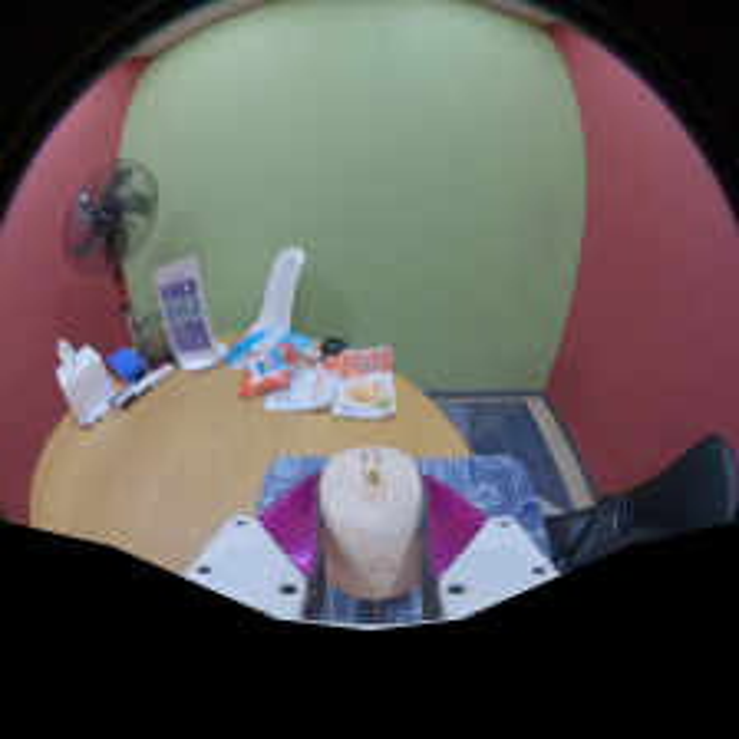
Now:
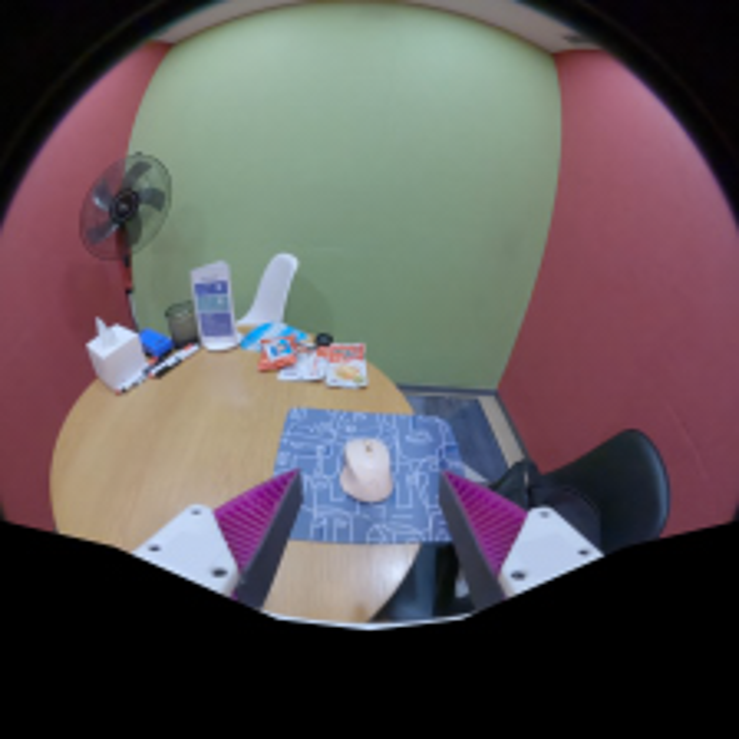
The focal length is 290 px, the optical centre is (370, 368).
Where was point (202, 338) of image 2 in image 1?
[177, 355]
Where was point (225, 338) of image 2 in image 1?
[204, 353]
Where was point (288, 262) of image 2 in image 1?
[294, 257]
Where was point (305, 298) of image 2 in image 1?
[322, 300]
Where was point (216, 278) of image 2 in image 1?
[182, 277]
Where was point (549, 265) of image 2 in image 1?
[591, 244]
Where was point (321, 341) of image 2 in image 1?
[329, 348]
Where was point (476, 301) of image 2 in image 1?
[518, 290]
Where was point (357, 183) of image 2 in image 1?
[368, 163]
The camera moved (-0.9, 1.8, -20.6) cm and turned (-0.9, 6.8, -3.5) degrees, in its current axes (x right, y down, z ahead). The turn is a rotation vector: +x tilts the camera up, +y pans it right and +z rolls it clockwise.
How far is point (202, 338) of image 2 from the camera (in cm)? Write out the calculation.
Match in image 1: (177, 355)
Lens distortion: too large to triangulate
Depth by eye ≈ 62.5 cm
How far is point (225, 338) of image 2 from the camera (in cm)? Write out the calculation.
Match in image 1: (204, 353)
Lens distortion: too large to triangulate
Depth by eye ≈ 63.4 cm
